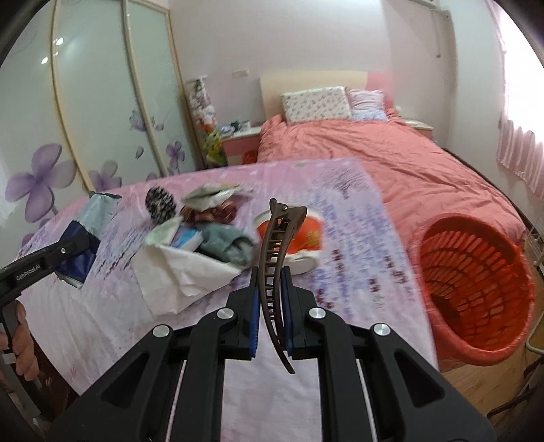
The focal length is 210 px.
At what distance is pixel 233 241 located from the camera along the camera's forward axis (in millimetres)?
276

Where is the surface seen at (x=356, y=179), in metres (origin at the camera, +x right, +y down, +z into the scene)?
(0.177, -0.087, 0.409)

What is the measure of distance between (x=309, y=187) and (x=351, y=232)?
147mm

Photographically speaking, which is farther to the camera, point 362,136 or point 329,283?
point 362,136

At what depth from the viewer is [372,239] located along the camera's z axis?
10.64 inches

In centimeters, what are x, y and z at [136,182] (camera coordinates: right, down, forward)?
(-102.8, -29.8, 133.0)

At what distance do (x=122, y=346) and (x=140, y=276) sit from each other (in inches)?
4.01

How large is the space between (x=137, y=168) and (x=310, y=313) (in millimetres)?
1705

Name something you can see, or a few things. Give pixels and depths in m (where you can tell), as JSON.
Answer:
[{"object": "tabletop", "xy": [357, 218], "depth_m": 0.311}, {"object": "red slatted basket", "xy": [476, 289]}, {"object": "stiff brown hair clip", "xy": [277, 258]}]

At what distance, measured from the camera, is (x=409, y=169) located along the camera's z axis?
0.96m

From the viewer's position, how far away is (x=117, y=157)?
43.69 inches

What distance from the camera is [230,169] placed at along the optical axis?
541mm

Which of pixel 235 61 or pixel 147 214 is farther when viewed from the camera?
pixel 235 61

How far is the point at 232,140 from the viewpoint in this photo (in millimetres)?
2015

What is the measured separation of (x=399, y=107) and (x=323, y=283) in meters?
2.68

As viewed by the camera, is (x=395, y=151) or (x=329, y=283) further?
(x=395, y=151)

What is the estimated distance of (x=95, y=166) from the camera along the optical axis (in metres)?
0.90

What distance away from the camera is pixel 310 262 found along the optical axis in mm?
236
